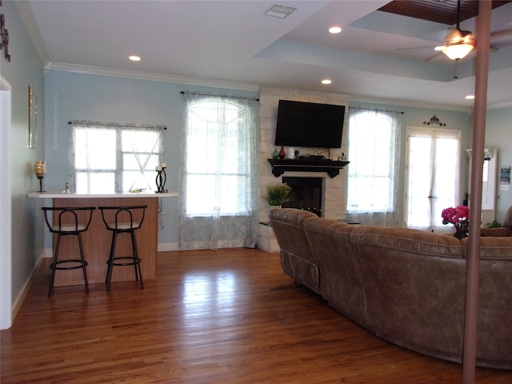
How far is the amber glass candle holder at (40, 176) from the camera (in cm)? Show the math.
Endpoints: (40, 160), (40, 192)
Real size ≈ 36.0 cm
Size in pixels = 192 - 160 = 32 px
Focal length ≈ 390 px
Depth = focal length * real size / size in pixels = 390 * 36.0 / 32 = 438.8 cm
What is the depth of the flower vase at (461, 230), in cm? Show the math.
Endpoints: (462, 221), (462, 239)
Real size ≈ 20.8 cm
Size in pixels = 239 - 221 = 18 px
Depth = focal length * real size / size in pixels = 390 * 20.8 / 18 = 450.7 cm
